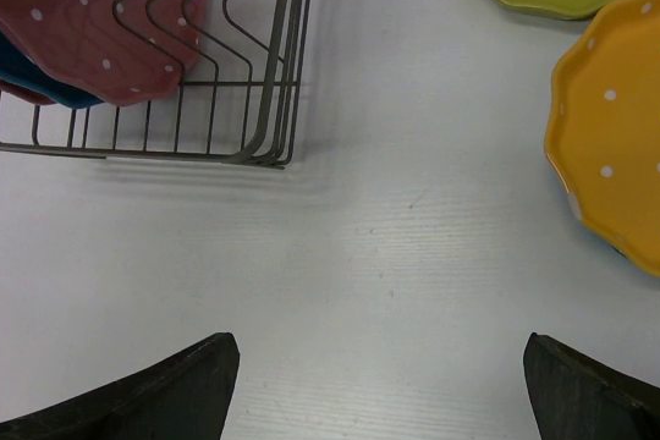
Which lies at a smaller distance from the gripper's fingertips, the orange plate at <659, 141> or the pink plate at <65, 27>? orange plate
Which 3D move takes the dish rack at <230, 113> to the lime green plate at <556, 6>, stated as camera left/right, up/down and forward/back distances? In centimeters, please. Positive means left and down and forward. -24.8, -5.4, -6.2
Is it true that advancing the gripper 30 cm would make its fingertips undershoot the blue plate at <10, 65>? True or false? false
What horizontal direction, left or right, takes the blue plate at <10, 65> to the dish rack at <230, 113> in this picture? right
